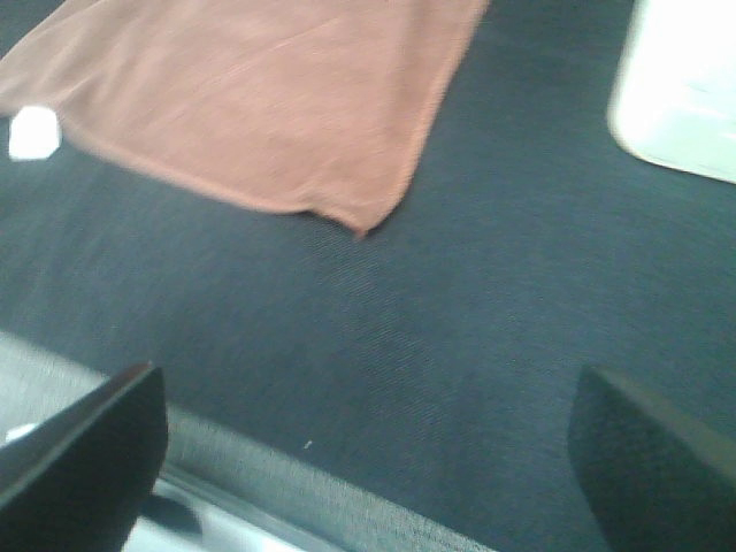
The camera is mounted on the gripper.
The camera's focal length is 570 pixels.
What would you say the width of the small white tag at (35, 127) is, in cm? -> It measures about 3.8 cm.
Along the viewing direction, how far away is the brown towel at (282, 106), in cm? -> Roughly 38.9 cm.
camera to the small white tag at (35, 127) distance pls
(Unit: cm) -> About 40.7 cm from the camera.
